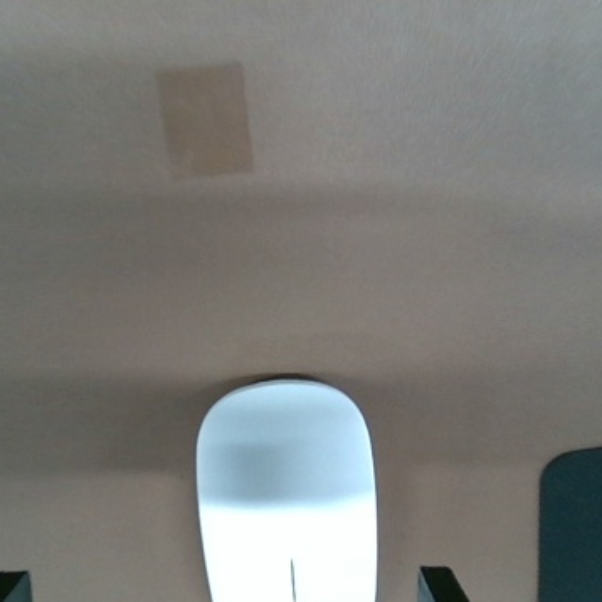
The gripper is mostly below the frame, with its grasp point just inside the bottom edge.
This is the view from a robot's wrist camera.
**Is the robot's tool lined up with the mouse seen at x=285, y=444, allowing 4 cm of error?**
yes

**How far does the TCP still need to travel forward to reach the level of the mouse seen at x=285, y=444?**
4.9 cm

